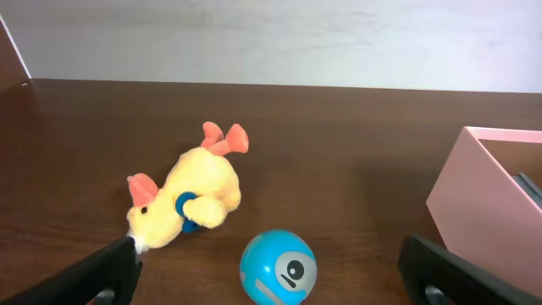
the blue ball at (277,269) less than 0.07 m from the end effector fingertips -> no
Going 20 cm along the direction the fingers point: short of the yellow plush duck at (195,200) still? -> no
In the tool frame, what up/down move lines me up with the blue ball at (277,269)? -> 0.081 m down
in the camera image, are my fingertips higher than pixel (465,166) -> no
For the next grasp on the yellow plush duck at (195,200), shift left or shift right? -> left
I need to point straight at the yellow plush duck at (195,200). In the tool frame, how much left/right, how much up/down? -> 0.067 m left, 0.073 m down
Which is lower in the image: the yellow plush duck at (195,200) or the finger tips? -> the finger tips
